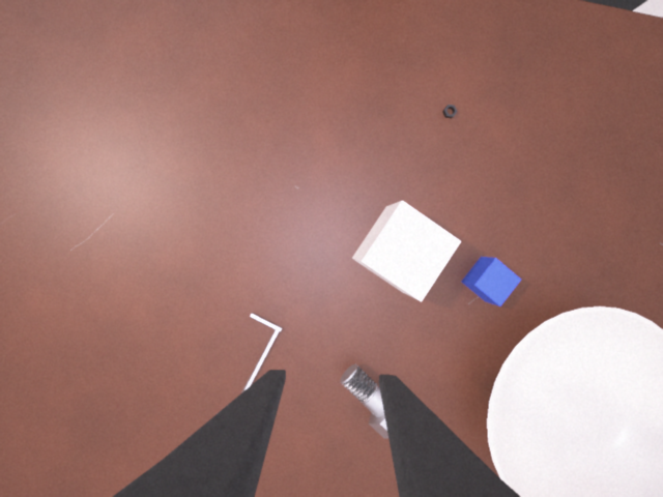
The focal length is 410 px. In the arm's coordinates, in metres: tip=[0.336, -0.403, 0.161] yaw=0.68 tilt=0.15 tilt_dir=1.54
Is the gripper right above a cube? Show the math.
Cube: pixel (406, 250)
Where the gripper would land: (311, 297)
Gap right in the image ≈ 0.065 m
Gap up in the image ≈ 0.042 m
Image right, in the arm's axes = (cos(yaw), sin(yaw)) = (cos(0.68), sin(0.68)) = (0.778, 0.629)
Image up, in the arm's axes = (-sin(yaw), cos(yaw)) = (-0.629, 0.778)
Move = gap right · image right + gap up · image up = 0.065 · (0.778, 0.629) + 0.042 · (-0.629, 0.778) = (0.024, 0.074) m
Target = tip + move = (0.336, -0.403) + (0.024, 0.074) = (0.360, -0.329) m
Length of the move = √(0.024² + 0.074²) = 0.078 m
Lined up (within 0.02 m)? 0.078 ≥ 0.02, so no
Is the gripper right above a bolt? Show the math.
Bolt: pixel (367, 396)
Where the gripper would land: (311, 297)
Gap right in the image ≈ 0.046 m
Gap up in the image ≈ -0.072 m
Image right, in the arm's axes = (cos(yaw), sin(yaw)) = (cos(0.68), sin(0.68)) = (0.778, 0.629)
Image up, in the arm's axes = (-sin(yaw), cos(yaw)) = (-0.629, 0.778)
Move = gap right · image right + gap up · image up = 0.046 · (0.778, 0.629) + (-0.072) · (-0.629, 0.778) = (0.081, -0.027) m
Target = tip + move = (0.336, -0.403) + (0.081, -0.027) = (0.417, -0.430) m
Length of the move = √(0.081² + (-0.027)²) = 0.085 m
Lined up (within 0.02 m)? 0.085 ≥ 0.02, so no
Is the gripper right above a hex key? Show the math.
Hex key: pixel (265, 350)
Where the gripper would land: (311, 297)
Gap right in the image ≈ -0.035 m
Gap up in the image ≈ -0.044 m
Image right, in the arm's axes = (cos(yaw), sin(yaw)) = (cos(0.68), sin(0.68)) = (0.778, 0.629)
Image up, in the arm's axes = (-sin(yaw), cos(yaw)) = (-0.629, 0.778)
Move = gap right · image right + gap up · image up = -0.035 · (0.778, 0.629) + (-0.044) · (-0.629, 0.778) = (0.000, -0.056) m
Target = tip + move = (0.336, -0.403) + (0.000, -0.056) = (0.336, -0.459) m
Length of the move = √(0.000² + (-0.056)²) = 0.056 m
Lined up (within 0.02 m)? 0.056 ≥ 0.02, so no
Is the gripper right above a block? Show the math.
Block: pixel (491, 281)
Where the gripper would land: (311, 297)
Gap right in the image ≈ 0.140 m
Gap up in the image ≈ 0.021 m
Image right, in the arm's axes = (cos(yaw), sin(yaw)) = (cos(0.68), sin(0.68)) = (0.778, 0.629)
Image up, in the arm's axes = (-sin(yaw), cos(yaw)) = (-0.629, 0.778)
Move = gap right · image right + gap up · image up = 0.140 · (0.778, 0.629) + 0.021 · (-0.629, 0.778) = (0.096, 0.104) m
Target = tip + move = (0.336, -0.403) + (0.096, 0.104) = (0.432, -0.299) m
Length of the move = √(0.096² + 0.104²) = 0.142 m
Lined up (within 0.02 m)? 0.142 ≥ 0.02, so no
